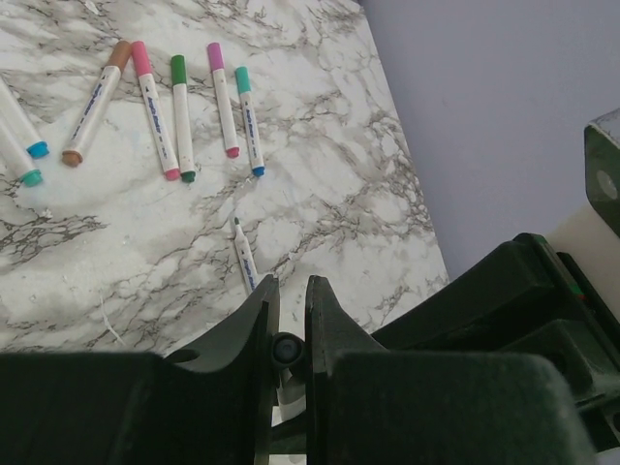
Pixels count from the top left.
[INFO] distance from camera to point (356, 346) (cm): 8.0
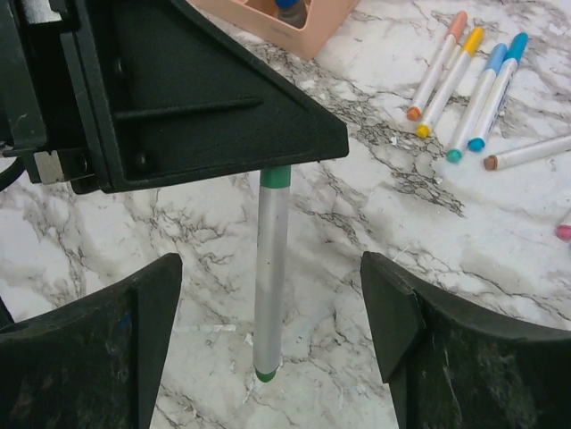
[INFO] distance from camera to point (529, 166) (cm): 29.0
